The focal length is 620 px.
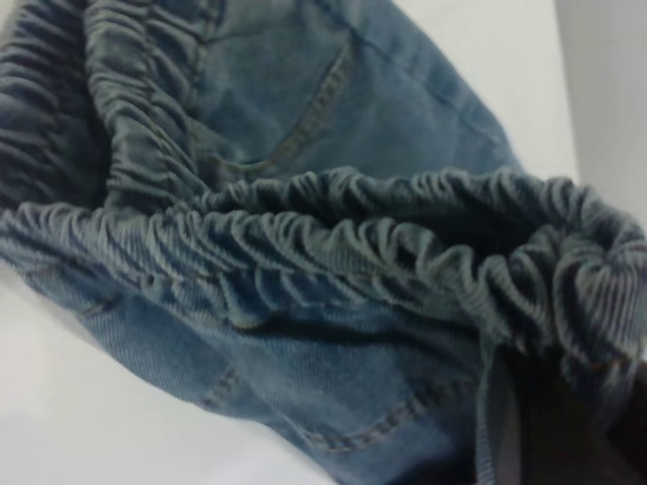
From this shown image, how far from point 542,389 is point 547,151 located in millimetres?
485

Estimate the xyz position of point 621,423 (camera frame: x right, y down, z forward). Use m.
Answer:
(0.046, 0.027, 0.098)

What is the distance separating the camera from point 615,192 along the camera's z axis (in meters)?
0.776

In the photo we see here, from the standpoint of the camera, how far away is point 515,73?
465 millimetres

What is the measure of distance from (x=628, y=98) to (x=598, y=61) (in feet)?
0.197

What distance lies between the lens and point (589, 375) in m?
0.108

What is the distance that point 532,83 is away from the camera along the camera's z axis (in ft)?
1.595

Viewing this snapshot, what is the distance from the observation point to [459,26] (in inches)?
15.47

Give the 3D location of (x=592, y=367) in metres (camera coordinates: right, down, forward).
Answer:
(0.043, 0.019, 0.103)

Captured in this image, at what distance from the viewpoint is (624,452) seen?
0.096 m

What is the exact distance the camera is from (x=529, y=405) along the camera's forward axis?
100 mm

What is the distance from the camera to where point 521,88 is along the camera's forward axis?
18.71 inches

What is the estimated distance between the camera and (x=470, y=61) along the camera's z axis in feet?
1.353

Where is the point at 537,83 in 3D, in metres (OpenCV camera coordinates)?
(0.164, -0.132, 0.494)
